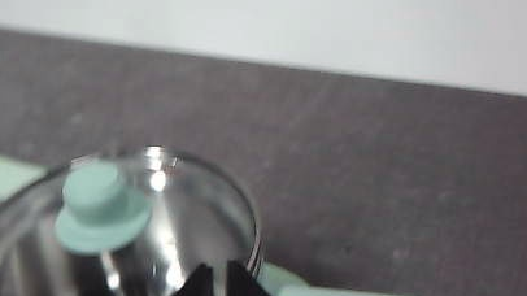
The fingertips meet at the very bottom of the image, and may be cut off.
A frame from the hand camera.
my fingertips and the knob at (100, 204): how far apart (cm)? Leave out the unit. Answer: 16.8
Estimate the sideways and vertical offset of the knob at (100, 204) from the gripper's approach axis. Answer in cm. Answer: 5.7 left, 5.8 down
